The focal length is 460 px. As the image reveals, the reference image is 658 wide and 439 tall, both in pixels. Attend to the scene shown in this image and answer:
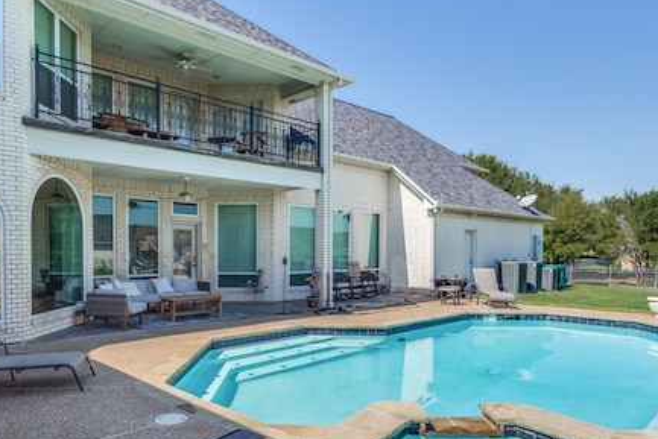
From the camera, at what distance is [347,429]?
4.70 metres

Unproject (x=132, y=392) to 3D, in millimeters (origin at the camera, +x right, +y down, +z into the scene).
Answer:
(-2513, 2214, 5536)

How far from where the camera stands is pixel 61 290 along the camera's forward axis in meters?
9.62

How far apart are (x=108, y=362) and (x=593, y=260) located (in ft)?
110

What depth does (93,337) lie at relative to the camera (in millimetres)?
8688

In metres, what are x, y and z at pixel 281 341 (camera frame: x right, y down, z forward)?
(-1.07, 2.73, 10.02)

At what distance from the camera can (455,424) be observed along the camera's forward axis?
5.43m

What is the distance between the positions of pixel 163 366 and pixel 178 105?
29.5 feet

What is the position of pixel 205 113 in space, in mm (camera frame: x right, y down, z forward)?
(-3848, -3260, 14321)

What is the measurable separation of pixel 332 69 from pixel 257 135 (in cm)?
283

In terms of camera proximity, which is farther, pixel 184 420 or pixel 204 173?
pixel 204 173

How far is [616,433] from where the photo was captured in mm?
4998

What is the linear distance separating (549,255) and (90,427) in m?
33.9

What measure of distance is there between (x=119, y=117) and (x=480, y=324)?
1105 centimetres

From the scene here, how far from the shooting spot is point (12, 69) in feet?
26.2

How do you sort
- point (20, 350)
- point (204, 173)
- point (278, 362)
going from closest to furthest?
point (20, 350)
point (278, 362)
point (204, 173)

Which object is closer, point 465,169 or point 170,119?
point 170,119

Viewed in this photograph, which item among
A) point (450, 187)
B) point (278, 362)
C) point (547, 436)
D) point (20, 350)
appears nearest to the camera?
point (547, 436)

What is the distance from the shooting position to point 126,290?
34.1 feet

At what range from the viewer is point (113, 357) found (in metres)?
7.20

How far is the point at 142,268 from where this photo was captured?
12.6 meters

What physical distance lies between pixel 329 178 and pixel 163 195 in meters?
4.85

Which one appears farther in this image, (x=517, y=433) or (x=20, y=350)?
(x=20, y=350)
